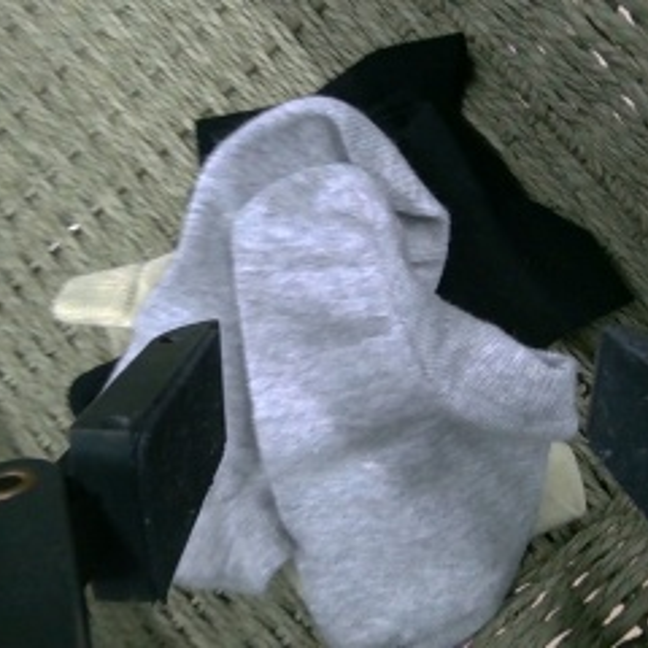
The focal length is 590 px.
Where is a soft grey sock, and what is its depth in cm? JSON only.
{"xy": [414, 411], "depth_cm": 13.2}
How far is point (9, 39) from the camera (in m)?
0.21
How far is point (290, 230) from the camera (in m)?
0.13
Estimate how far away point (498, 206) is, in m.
0.18
